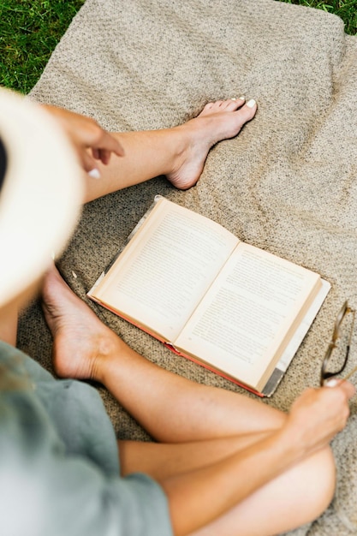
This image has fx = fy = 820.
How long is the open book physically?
10.6 in
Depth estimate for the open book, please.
43.2 in
